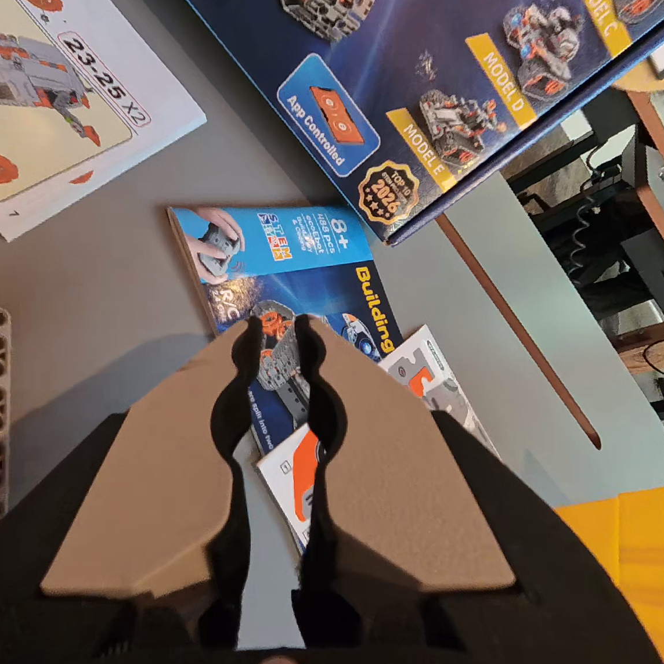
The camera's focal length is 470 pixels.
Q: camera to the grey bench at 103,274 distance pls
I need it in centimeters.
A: Somewhere near 17.0 cm.
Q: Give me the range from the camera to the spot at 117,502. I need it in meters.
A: Looks like 0.071 m.
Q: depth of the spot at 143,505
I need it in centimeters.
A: Maybe 7.1 cm.
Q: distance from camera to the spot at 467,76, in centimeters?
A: Looks like 23.0 cm.
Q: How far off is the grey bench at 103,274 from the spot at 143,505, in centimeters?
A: Straight line: 12.4 cm.
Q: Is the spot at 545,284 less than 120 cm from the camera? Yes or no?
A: Yes.
